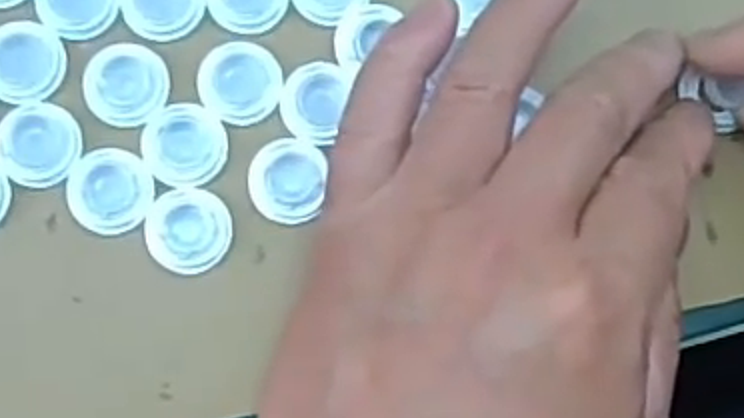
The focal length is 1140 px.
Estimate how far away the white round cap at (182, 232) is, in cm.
30.7
